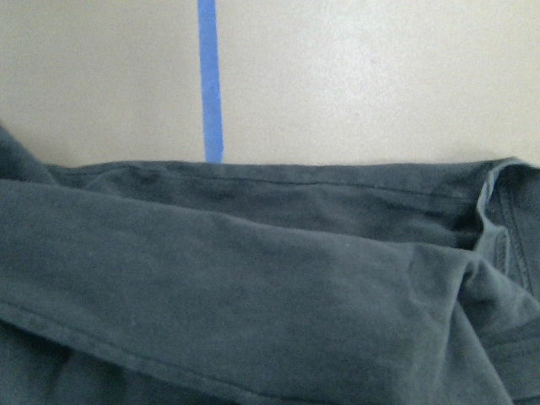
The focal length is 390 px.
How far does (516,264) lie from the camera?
0.193 m

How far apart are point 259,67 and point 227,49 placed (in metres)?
0.020

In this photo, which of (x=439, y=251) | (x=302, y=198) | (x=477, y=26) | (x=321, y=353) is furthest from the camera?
(x=477, y=26)

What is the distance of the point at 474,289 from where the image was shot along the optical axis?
15.6cm

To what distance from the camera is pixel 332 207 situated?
7.61 inches

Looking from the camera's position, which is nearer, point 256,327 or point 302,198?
point 256,327

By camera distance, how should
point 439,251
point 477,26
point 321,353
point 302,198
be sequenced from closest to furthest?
point 321,353 < point 439,251 < point 302,198 < point 477,26

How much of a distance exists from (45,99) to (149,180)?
0.235 ft

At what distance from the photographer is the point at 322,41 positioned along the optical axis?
0.702ft

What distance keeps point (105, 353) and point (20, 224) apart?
61 mm

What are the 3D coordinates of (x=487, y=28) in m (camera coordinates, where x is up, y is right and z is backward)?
(0.098, 0.123, -0.221)

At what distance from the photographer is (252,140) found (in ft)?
0.664

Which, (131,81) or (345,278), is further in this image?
(131,81)

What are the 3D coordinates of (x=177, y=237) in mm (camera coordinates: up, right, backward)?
(-14, -37, -154)

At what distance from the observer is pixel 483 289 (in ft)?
0.511

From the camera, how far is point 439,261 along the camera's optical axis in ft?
0.495

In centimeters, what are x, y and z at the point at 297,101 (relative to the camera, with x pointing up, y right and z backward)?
(5.3, 1.4, -20.7)

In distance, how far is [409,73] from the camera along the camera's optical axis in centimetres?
21.3

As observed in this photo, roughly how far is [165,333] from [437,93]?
0.182 metres

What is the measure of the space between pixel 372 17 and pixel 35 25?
0.183m

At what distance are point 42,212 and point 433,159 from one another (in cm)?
18.5

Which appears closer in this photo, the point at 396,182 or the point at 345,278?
the point at 345,278

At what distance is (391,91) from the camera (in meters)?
0.211
